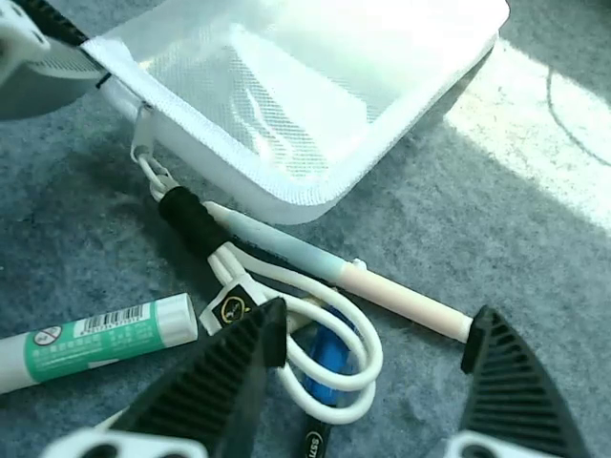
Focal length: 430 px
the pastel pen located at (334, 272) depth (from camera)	0.19m
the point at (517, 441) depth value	0.08m
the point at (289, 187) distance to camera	0.16m
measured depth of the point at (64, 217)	0.20m
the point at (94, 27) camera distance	0.24m
